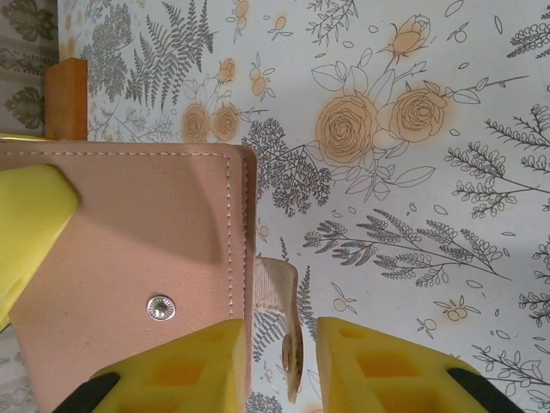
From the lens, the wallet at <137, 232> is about 9.9 cm away.
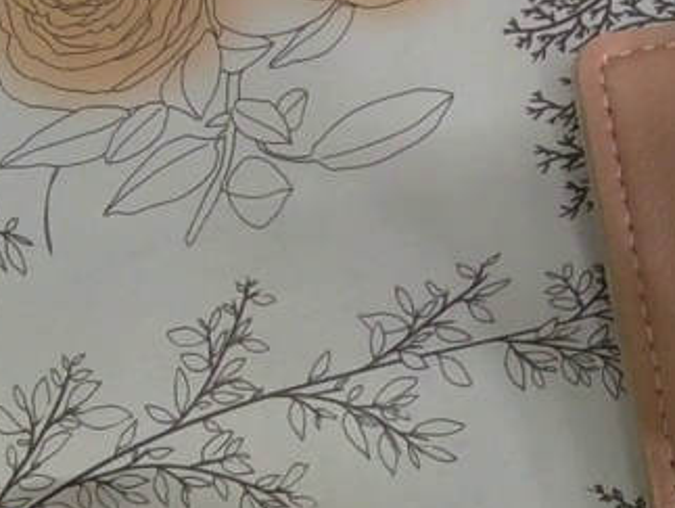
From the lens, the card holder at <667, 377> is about 9.7 cm away.
